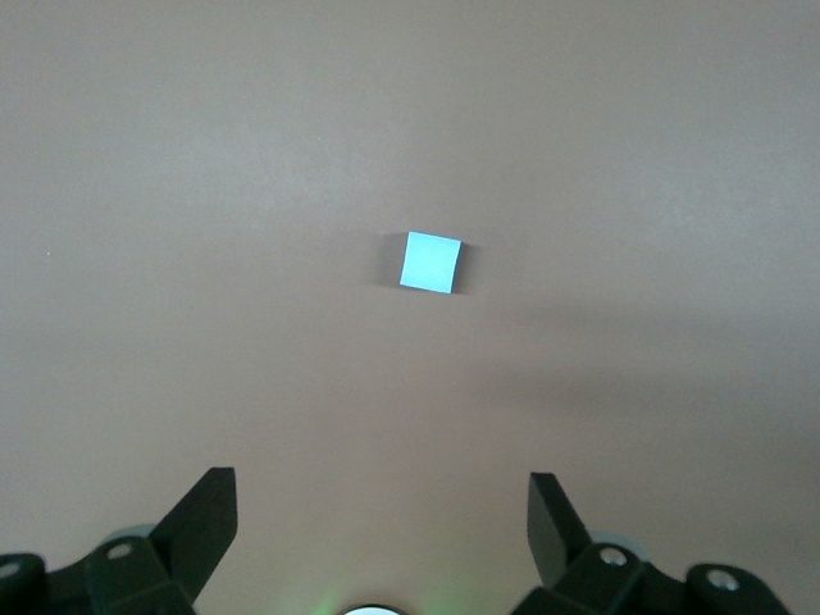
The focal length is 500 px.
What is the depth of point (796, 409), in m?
0.621
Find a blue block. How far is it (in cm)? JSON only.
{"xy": [431, 255], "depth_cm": 55.7}
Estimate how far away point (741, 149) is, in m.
0.584
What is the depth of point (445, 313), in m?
0.627
